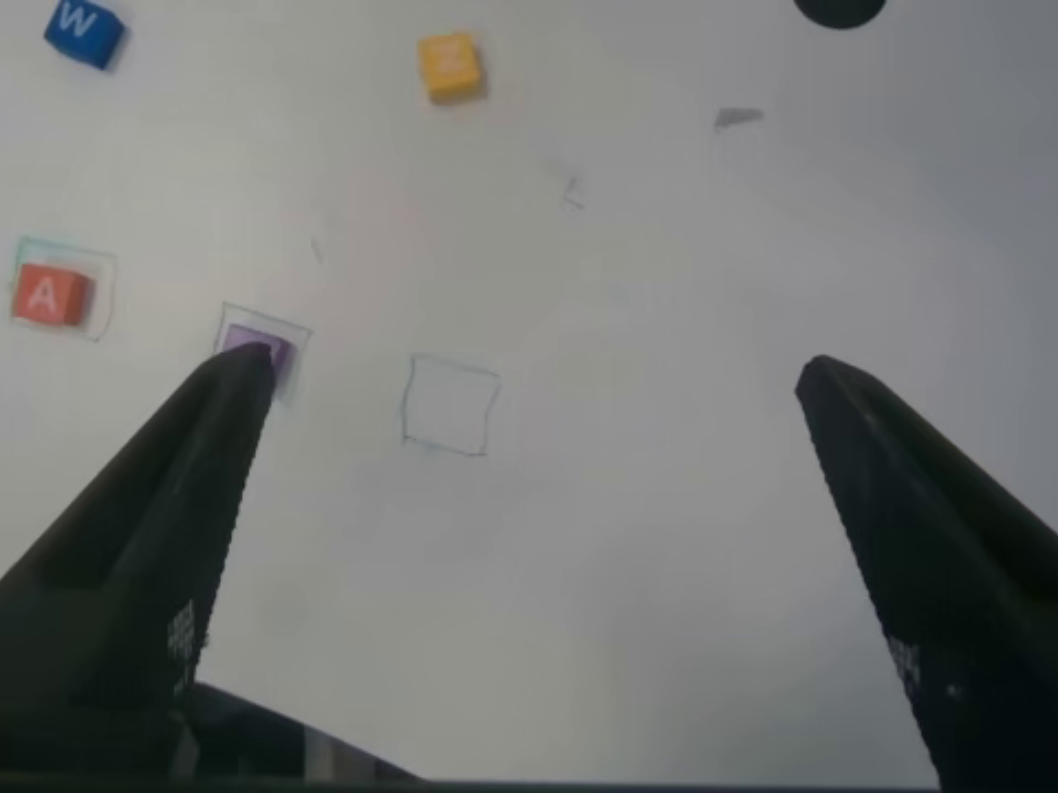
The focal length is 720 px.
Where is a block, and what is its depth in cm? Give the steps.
Pixel: (452, 75)
Opposite edges: (421, 74), (476, 60)
Size in the image = sqrt((476 - 421)**2 + (74 - 60)**2) = 57 px
Physical size ~ 3.2 cm
Distance from the camera = focal length * physical size / size in the image = 720 * 3.2 / 57 = 40.4 cm
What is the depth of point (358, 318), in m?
0.404
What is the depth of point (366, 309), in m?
0.404
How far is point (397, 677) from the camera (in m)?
0.395
